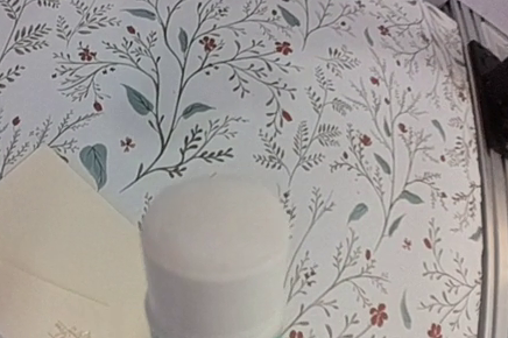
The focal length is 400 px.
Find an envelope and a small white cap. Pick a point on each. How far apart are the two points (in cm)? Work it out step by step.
Envelope: pixel (46, 259), depth: about 22.3 cm
Small white cap: pixel (213, 236), depth: about 4.0 cm
Difference across the image: about 11.8 cm
Depth difference = 22.3 - 4.0 = 18.3 cm
Total distance = sqrt(difference across the image^2 + depth difference^2) = sqrt(11.8^2 + 18.3^2) = 21.8 cm
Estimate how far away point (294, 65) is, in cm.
35.9
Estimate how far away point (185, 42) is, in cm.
33.5
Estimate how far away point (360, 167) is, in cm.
32.5
